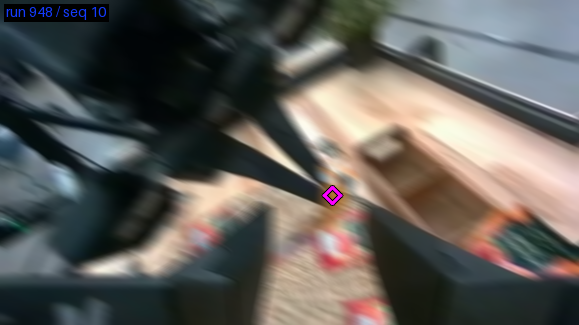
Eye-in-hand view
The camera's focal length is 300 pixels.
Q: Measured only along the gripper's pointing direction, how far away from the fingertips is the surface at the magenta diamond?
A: about 24 mm
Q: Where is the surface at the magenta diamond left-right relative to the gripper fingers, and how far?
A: right 8 mm
